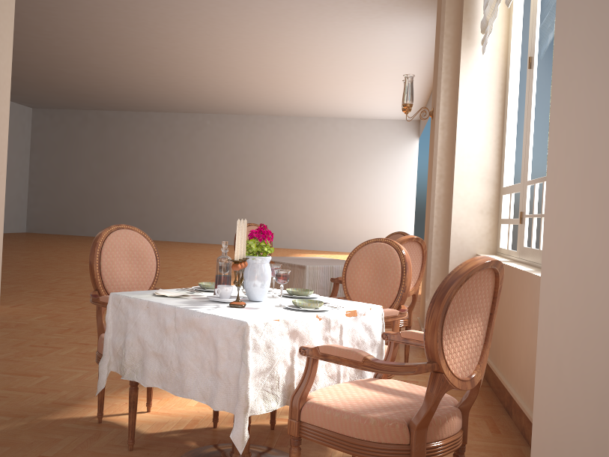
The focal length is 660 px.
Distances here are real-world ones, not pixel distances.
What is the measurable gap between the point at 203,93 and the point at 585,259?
53.1 feet

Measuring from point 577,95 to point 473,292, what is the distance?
2.56 feet

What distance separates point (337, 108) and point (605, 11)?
56.2ft

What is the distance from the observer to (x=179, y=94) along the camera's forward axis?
56.0 feet

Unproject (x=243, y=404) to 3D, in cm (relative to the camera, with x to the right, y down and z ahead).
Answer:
(-19, 55, 209)

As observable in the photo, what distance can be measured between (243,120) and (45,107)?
6.36m

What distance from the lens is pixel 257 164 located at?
2018cm

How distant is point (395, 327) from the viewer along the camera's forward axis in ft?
10.6

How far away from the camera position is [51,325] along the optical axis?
5.44 meters

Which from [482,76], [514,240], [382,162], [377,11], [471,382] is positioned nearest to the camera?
[471,382]

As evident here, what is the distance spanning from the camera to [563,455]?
1393 millimetres

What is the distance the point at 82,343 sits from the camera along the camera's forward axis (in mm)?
4815

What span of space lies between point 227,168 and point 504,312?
55.3ft

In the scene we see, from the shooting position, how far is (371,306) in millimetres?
2633

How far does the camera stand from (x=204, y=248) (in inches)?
700

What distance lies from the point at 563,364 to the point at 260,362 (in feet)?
3.30

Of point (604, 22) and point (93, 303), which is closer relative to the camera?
point (604, 22)

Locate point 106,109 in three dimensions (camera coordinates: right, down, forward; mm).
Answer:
(-6191, -3718, 20516)

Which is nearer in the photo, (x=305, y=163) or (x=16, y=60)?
(x=16, y=60)

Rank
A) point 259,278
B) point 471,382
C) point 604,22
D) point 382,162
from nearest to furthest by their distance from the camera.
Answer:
point 604,22 < point 471,382 < point 259,278 < point 382,162

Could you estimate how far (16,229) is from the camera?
2047 centimetres

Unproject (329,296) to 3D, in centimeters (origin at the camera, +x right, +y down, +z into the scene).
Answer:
(17, 48, 474)

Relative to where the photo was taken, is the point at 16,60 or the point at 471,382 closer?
the point at 471,382
